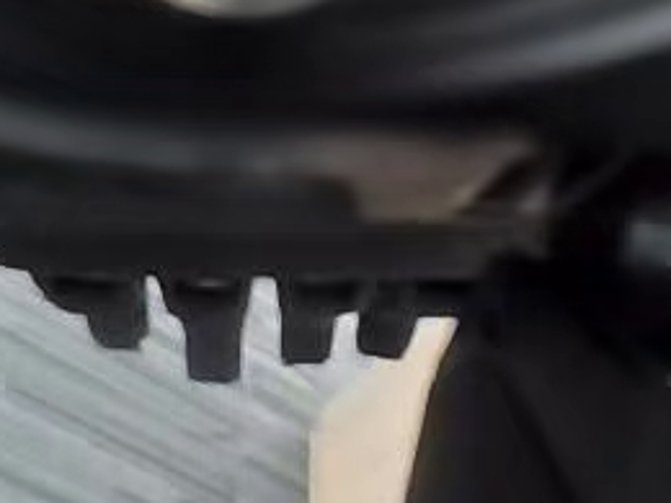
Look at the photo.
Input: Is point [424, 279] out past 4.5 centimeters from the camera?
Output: yes
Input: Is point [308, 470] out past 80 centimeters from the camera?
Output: yes
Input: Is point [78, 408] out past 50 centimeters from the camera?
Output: yes
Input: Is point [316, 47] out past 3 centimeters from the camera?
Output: yes
